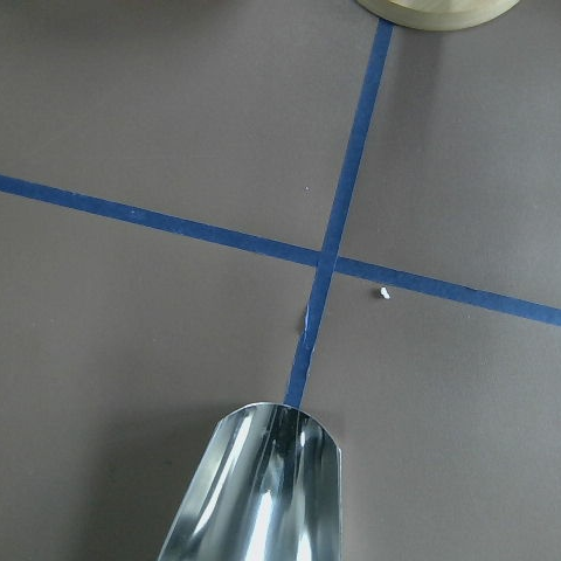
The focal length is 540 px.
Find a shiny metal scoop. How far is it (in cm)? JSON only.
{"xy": [261, 501], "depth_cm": 30.0}
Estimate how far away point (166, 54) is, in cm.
34.2
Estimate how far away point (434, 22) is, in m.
0.337
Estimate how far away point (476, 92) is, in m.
0.338
